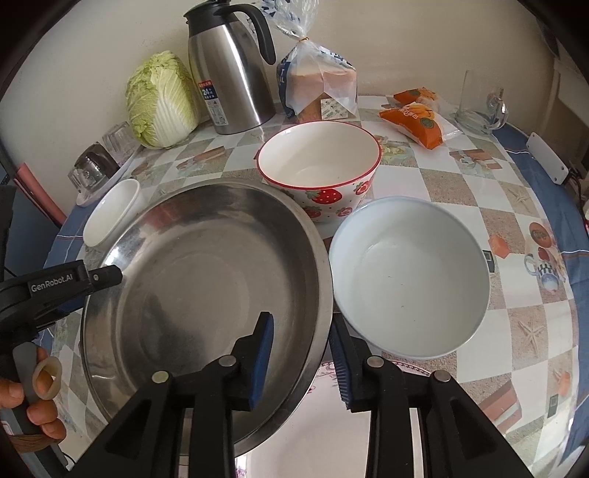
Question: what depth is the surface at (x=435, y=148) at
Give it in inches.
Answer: The camera is 10.1 in from the surface at (x=435, y=148).

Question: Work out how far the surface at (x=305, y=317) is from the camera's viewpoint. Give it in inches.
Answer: It's about 5.4 in away.

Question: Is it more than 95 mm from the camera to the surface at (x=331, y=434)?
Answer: yes

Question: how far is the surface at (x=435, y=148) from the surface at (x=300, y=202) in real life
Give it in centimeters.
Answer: About 24.2 cm, straight-line.

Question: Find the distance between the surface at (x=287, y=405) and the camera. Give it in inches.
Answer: The depth is 3.6 in.

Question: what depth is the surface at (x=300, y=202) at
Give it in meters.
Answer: Close to 0.179 m.

